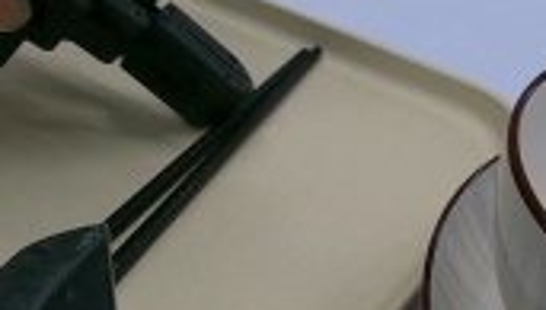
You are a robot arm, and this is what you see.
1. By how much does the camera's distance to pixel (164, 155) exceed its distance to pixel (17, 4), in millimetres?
38 millimeters.
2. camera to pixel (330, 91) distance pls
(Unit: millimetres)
271 millimeters.
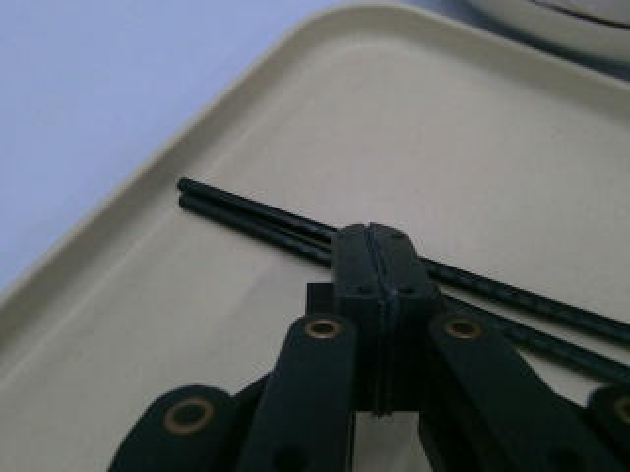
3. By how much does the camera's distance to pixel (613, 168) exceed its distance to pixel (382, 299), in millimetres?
58 millimeters.
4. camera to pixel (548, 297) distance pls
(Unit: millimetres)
108 millimeters.
